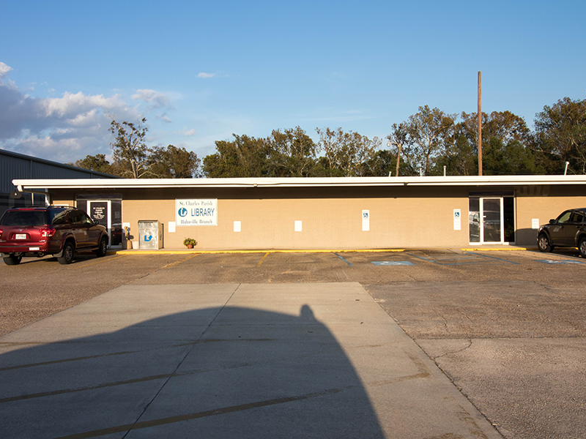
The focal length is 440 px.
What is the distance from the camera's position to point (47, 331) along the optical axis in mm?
6736

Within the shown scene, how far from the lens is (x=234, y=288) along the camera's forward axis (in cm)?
1001

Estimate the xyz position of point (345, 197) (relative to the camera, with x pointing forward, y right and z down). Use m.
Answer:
(20.55, 2.44, -1.01)

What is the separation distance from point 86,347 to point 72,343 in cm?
32

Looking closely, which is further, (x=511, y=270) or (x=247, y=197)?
(x=247, y=197)

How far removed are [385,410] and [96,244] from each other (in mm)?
15844

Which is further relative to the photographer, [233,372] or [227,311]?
[227,311]

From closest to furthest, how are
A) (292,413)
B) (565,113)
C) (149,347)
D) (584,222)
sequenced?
(292,413), (149,347), (584,222), (565,113)

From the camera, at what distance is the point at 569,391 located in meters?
4.21

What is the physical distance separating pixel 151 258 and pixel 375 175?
40343 mm

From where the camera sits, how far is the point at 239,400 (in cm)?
416

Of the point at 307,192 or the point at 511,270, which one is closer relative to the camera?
the point at 511,270

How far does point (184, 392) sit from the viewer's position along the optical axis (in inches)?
172

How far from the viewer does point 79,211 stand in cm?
1650

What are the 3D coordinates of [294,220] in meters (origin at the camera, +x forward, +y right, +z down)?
(20.63, 0.05, 0.05)

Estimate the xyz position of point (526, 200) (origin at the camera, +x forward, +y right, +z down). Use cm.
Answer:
(2033, 1083, -87)

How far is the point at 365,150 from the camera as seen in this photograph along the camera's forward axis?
181ft

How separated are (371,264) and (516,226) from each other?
10.3m

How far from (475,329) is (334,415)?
351 cm

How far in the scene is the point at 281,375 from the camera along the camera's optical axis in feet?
15.7

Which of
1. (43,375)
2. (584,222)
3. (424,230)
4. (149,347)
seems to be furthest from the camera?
(424,230)

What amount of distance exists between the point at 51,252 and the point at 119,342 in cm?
986

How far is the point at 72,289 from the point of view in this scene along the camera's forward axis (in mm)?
10259
